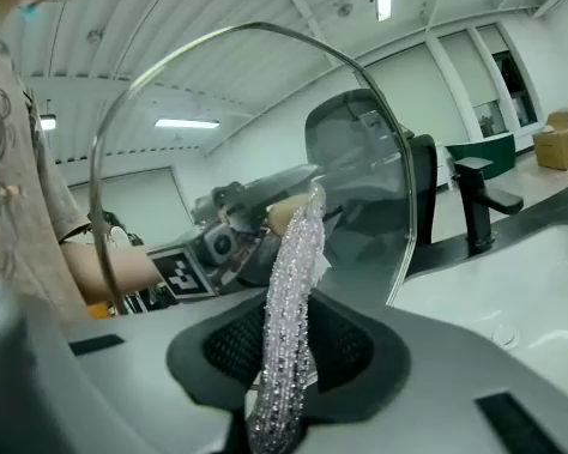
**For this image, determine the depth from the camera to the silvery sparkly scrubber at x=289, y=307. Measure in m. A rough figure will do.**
0.09 meters

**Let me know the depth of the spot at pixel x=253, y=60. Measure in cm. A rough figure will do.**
215 centimeters

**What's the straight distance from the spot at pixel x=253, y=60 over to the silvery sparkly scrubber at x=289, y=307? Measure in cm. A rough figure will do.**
340 centimeters

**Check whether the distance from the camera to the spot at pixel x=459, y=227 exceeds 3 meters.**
no

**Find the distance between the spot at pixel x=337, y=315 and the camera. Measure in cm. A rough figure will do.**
8 centimeters

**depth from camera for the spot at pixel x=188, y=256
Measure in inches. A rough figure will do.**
6 inches

